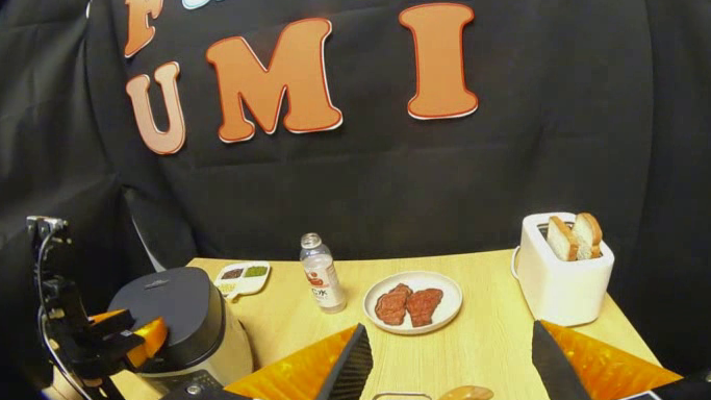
depth at the surface at column 463, row 102 (meters):
0.693
the surface at column 481, row 353 z distance from camera (meters):
0.475
the surface at column 578, row 103 depth (from camera) (meters):
0.613
nearer item, the surface at column 597, row 367 vs the surface at column 177, row 235:
surface at column 597, row 367
the surface at column 645, row 225 camera distance (meters):
0.640
